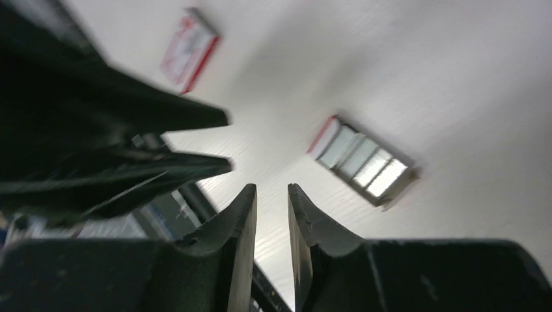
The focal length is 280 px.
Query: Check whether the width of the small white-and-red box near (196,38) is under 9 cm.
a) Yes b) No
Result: a
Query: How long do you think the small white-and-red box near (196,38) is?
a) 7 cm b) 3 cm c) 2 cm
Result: a
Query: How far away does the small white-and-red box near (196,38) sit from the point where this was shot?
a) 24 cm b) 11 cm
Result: a
